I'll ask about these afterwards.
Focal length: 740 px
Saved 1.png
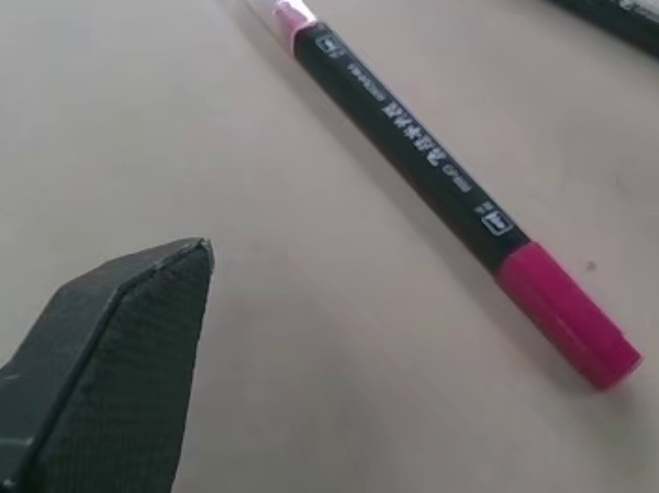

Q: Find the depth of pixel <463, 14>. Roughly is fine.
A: Approx. 8 in
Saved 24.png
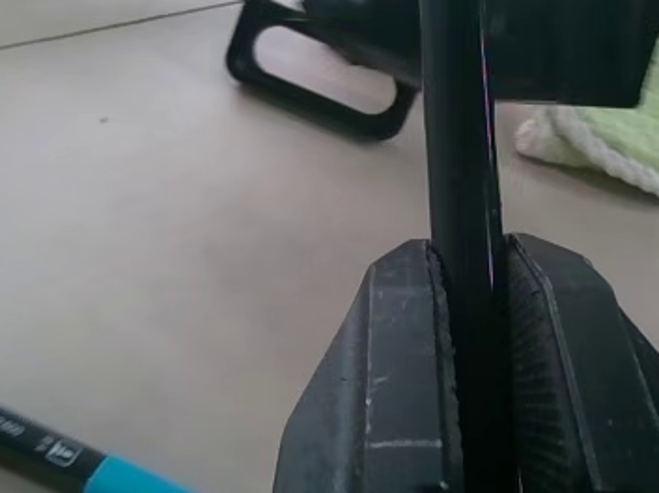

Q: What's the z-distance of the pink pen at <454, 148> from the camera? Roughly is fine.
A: Approx. 4 in
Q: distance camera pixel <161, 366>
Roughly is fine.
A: Approx. 7 in
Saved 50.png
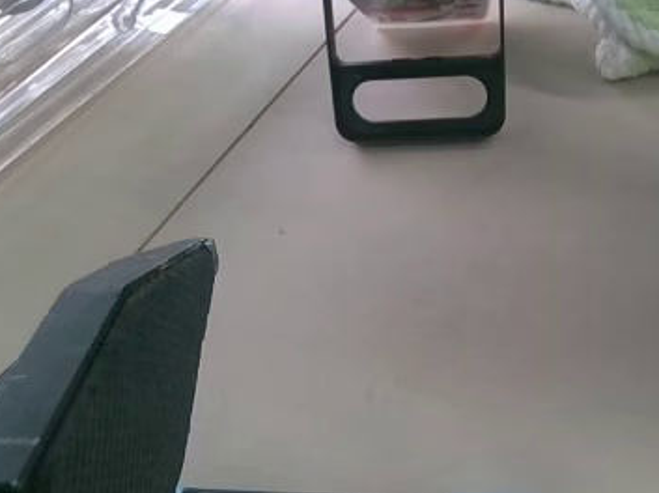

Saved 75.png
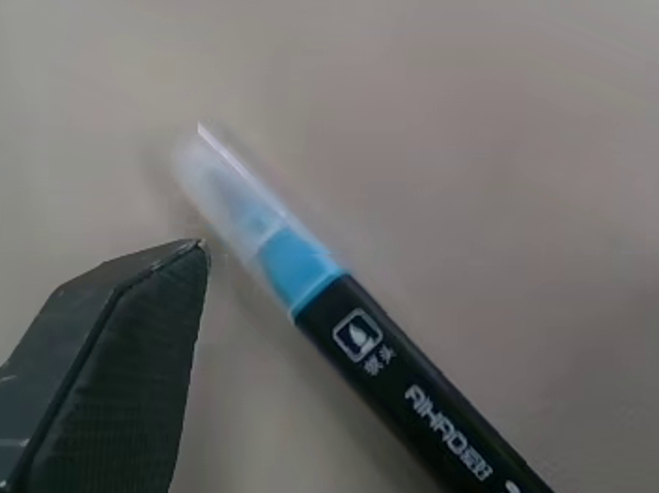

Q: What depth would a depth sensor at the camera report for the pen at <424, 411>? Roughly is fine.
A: Approx. 4 in
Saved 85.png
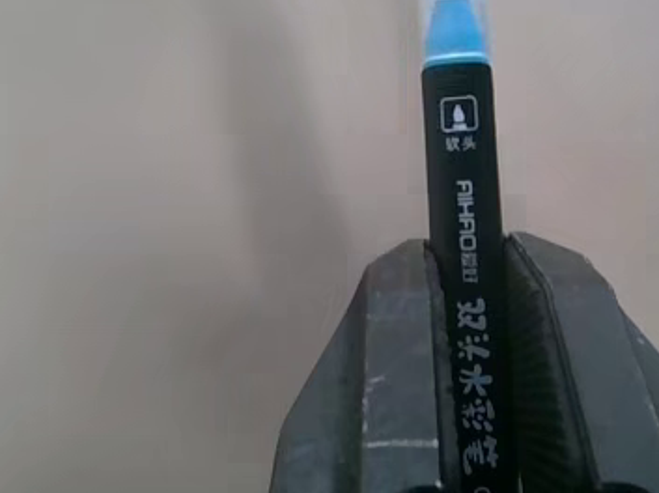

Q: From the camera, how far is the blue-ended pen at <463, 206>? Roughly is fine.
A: Approx. 3 in
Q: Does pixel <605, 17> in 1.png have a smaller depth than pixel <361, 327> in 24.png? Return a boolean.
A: False
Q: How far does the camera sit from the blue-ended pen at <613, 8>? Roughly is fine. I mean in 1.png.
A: Approx. 8 in
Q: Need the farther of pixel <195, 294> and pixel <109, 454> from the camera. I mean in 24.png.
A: Pixel <195, 294>
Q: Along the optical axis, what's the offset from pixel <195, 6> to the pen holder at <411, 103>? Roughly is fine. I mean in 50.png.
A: Approx. -4 in
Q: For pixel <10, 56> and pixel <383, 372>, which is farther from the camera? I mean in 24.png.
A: Pixel <10, 56>
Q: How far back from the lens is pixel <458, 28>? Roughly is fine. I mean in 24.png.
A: Approx. 4 in
